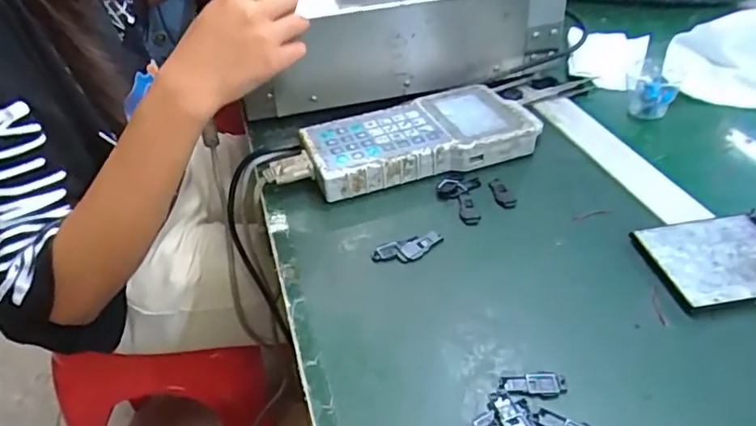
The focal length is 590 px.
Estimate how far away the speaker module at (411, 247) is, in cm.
46.1
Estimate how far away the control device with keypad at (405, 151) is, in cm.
56.4
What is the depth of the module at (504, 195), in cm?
51.0
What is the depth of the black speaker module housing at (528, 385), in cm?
35.4
